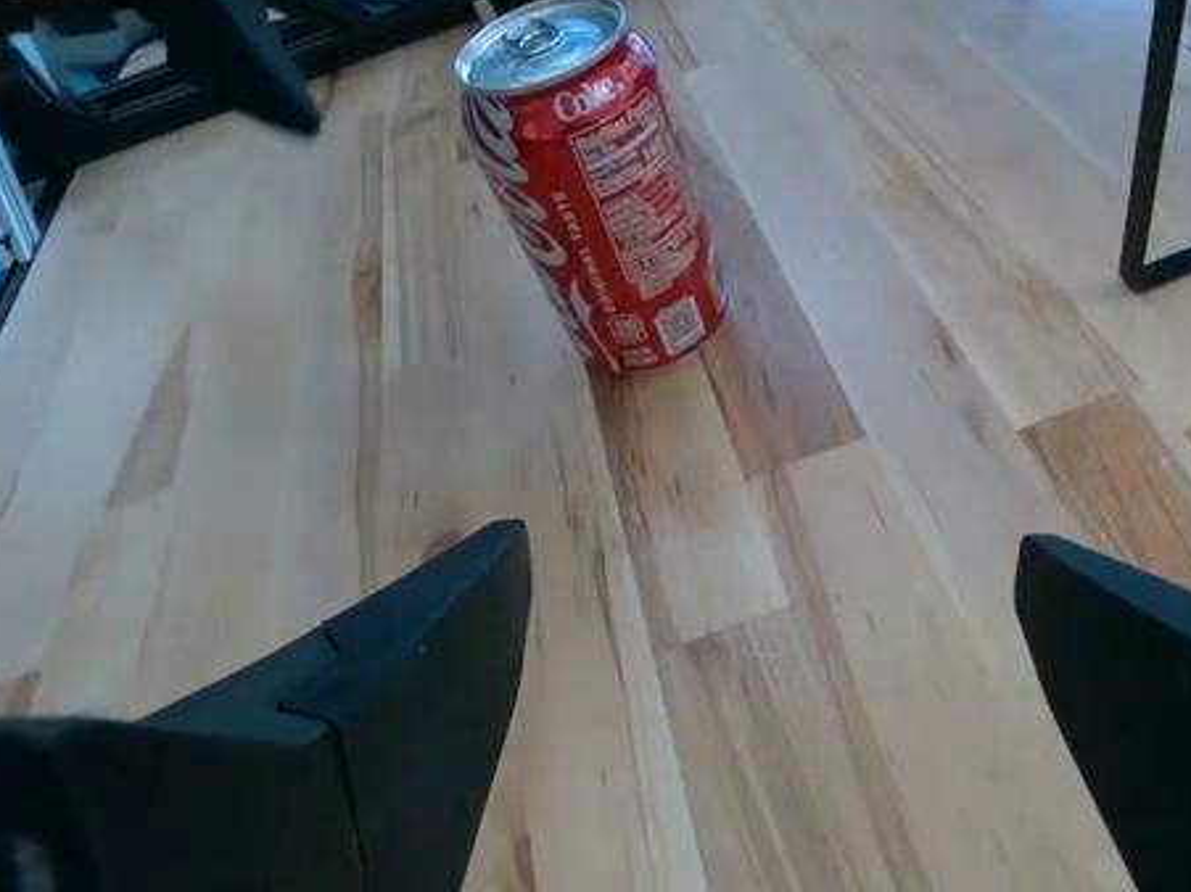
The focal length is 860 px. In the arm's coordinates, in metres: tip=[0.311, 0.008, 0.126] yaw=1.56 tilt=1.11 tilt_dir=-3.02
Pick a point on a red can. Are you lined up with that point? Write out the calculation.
Red can: pixel (571, 130)
Going straight down, the gripper lands at: (894, 860)
Error right in the picture ≈ -0.060 m
Error up in the picture ≈ 0.171 m
Picture right, in the arm's axes = (cos(yaw), sin(yaw)) = (cos(1.56), sin(1.56)) = (0.011, 1.000)
Picture up, in the arm's axes = (-sin(yaw), cos(yaw)) = (-1.000, 0.011)
Move = error right × picture right + error up × picture up = -0.060 × (0.011, 1.000) + 0.171 × (-1.000, 0.011) = (-0.172, -0.058) m
Target = tip + move = (0.311, 0.008) + (-0.172, -0.058) = (0.139, -0.050) m
Distance to move = √((-0.172)² + (-0.058)²) = 0.182 m
Lined up (within 0.02 m)? 0.182 ≥ 0.02, so no
